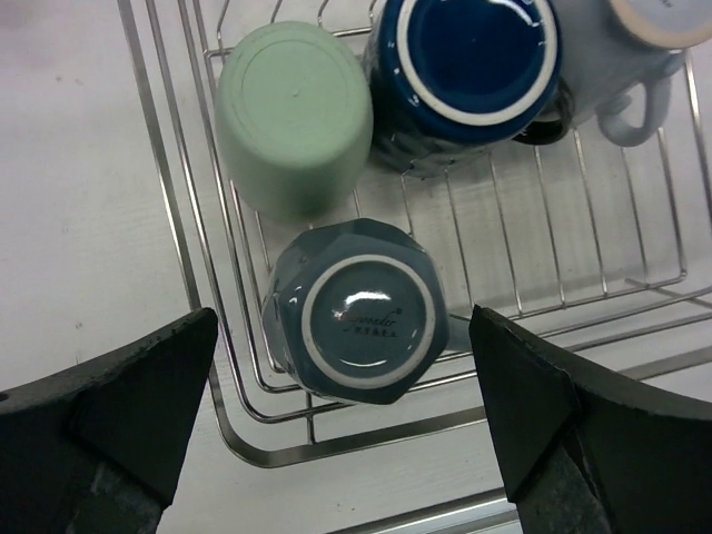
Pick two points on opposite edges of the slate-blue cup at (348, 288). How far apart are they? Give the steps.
Real span ≈ 6.6 cm
Opposite edges: (333, 224), (375, 404)
Span in pixels = √((375 - 333)² + (404 - 224)²) = 185 px
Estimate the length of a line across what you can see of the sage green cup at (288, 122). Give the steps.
Real span ≈ 5.7 cm
Opposite edges: (217, 137), (372, 106)
Span in pixels = √((372 - 217)² + (137 - 106)²) = 158 px
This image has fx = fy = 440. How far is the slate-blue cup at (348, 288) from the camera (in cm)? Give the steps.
Depth = focal length × real span / span in pixels = 440 × 6.6 / 185 = 15.7 cm
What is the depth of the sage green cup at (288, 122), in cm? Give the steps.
Depth = focal length × real span / span in pixels = 440 × 5.7 / 158 = 15.9 cm
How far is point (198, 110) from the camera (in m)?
0.274
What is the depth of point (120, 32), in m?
0.268
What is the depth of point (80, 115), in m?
0.267
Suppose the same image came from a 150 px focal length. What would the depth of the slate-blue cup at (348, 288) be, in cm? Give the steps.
Depth = focal length × real span / span in pixels = 150 × 6.6 / 185 = 5.4 cm
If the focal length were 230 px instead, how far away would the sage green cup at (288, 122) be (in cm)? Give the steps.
Depth = focal length × real span / span in pixels = 230 × 5.7 / 158 = 8.3 cm
